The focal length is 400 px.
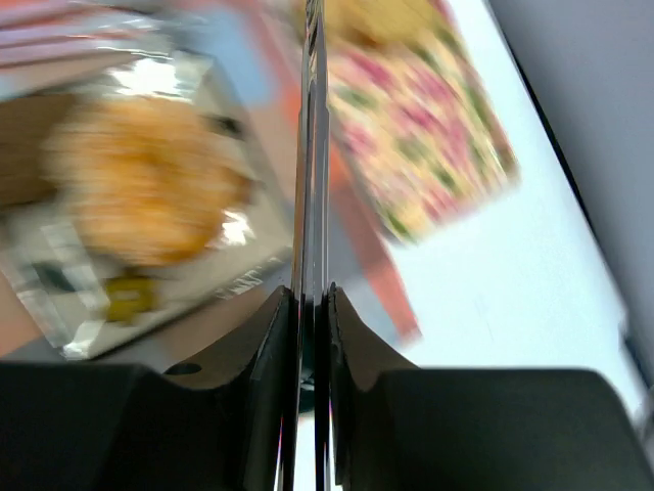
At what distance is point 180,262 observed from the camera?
0.923 ft

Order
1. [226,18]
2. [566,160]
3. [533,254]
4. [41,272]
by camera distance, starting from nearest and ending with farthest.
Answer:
[41,272], [226,18], [533,254], [566,160]

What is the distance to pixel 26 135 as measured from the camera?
0.303 m

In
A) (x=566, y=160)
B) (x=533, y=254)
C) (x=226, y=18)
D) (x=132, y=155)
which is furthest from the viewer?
(x=566, y=160)

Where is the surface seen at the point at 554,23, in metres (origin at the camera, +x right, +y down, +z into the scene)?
(0.293, -0.295, 0.511)

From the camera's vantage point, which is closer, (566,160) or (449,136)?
(449,136)

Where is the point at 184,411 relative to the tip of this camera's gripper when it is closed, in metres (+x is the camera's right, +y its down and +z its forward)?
(-0.010, 0.001, -0.105)

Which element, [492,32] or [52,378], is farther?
[492,32]

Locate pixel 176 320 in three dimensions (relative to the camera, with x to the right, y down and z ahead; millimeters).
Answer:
(-131, 60, 345)

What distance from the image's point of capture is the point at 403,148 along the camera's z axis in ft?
1.512

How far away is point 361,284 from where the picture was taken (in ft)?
1.379

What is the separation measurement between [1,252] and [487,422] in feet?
1.250

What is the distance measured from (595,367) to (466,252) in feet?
0.883

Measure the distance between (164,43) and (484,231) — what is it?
0.409 metres

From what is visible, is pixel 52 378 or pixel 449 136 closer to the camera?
pixel 52 378

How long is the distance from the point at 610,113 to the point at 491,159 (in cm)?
16.4

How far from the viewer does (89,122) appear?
0.270m

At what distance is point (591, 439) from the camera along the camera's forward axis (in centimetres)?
3.0

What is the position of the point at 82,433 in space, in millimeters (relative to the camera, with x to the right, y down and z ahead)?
(-19, 14, 30)

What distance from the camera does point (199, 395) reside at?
1.68 inches

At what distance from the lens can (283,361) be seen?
11.0 centimetres

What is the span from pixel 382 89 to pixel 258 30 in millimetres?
150

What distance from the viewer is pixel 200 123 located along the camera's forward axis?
288mm

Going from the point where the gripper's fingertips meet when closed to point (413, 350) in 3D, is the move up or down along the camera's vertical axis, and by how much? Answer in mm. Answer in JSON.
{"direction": "down", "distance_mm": 91}

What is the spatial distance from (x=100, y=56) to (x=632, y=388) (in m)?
0.777

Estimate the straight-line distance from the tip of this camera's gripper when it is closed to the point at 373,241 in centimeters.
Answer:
28.8

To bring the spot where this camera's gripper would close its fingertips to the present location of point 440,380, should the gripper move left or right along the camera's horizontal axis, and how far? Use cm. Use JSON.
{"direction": "right", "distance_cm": 1.6}
